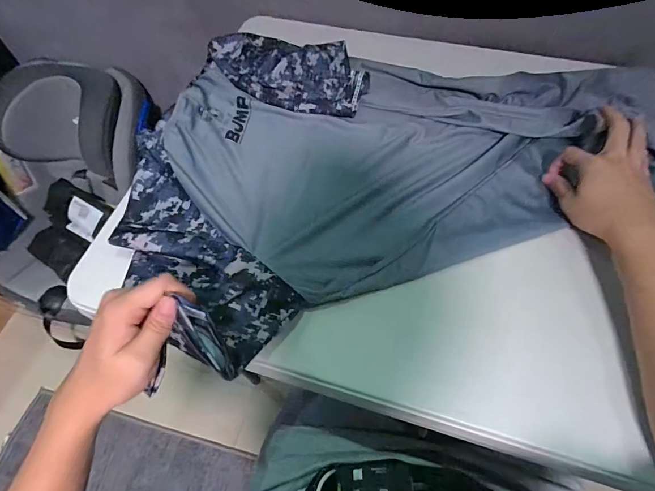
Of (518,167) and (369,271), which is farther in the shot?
(518,167)

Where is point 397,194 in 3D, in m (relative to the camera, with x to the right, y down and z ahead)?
(0.090, -0.067, 0.479)

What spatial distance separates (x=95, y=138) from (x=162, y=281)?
749 millimetres

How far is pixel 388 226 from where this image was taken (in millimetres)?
452

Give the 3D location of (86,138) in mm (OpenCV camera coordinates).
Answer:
(-564, -251, 857)

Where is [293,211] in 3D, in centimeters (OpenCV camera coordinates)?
(-4.3, -4.2, 45.9)

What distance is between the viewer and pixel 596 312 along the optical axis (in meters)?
0.398

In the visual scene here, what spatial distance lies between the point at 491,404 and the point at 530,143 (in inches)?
13.90

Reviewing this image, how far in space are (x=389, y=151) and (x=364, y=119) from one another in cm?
7.0

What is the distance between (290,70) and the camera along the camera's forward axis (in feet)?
1.817

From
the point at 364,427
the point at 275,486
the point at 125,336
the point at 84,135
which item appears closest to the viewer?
the point at 125,336

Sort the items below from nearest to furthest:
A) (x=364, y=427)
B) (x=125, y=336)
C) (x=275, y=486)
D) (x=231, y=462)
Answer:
(x=125, y=336) → (x=275, y=486) → (x=364, y=427) → (x=231, y=462)

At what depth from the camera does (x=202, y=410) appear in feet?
3.415

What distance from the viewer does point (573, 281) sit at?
1.383 feet

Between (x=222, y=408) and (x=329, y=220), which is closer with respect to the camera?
(x=329, y=220)

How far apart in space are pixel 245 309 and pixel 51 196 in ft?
3.270

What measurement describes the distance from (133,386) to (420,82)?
549mm

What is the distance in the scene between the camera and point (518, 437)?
401 mm

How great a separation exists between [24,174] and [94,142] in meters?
0.350

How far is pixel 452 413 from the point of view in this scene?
1.478ft

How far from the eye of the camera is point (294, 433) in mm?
509

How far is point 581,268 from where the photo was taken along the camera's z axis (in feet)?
1.383

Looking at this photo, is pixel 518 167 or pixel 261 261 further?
pixel 518 167
